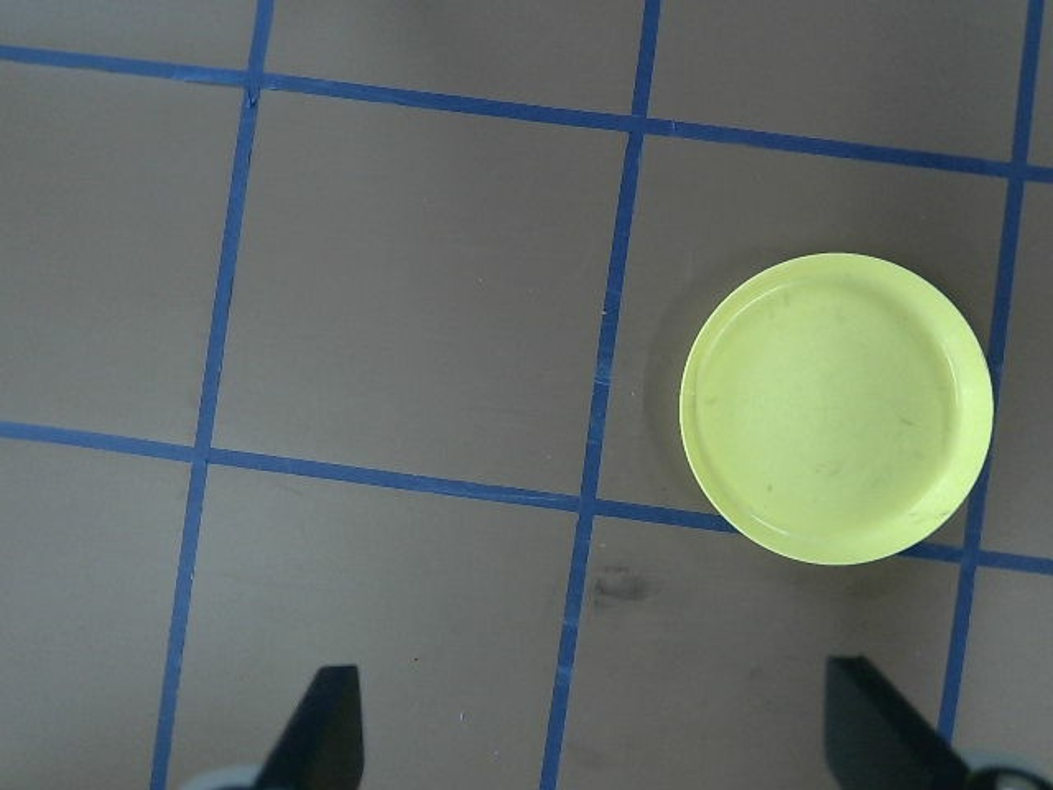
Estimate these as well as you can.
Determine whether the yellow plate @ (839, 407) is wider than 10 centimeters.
yes
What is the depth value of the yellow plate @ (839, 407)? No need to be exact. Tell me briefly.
The depth of the yellow plate @ (839, 407) is 47 centimeters.
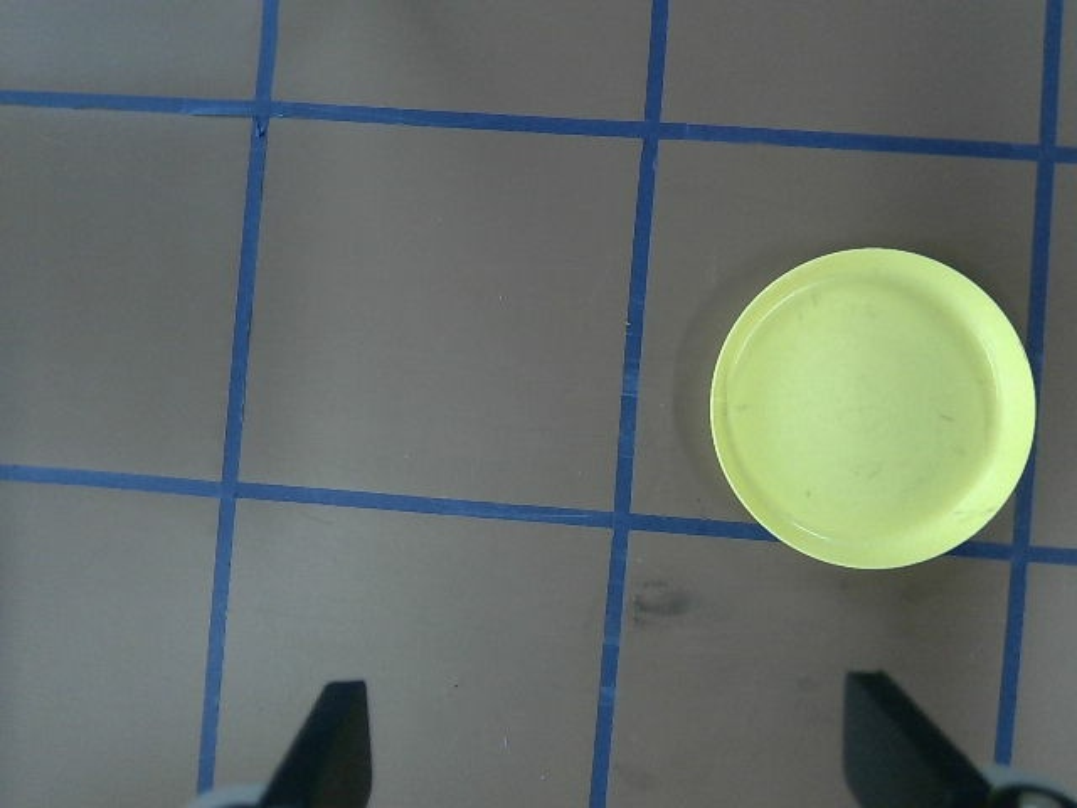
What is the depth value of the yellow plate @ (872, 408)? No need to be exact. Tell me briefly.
The depth of the yellow plate @ (872, 408) is 46 centimeters.
